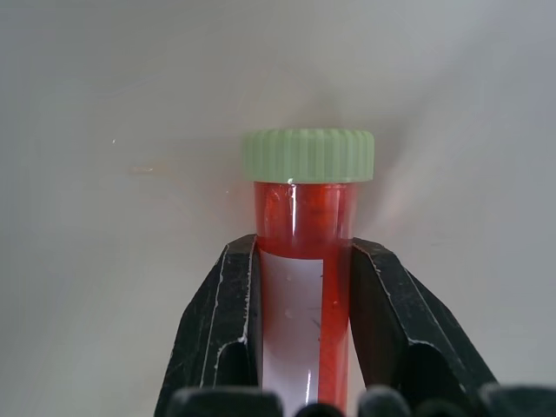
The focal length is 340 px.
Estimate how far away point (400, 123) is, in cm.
11.1
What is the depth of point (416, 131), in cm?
11.2
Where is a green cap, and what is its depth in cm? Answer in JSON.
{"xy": [292, 155], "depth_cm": 7.7}
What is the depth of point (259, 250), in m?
0.09
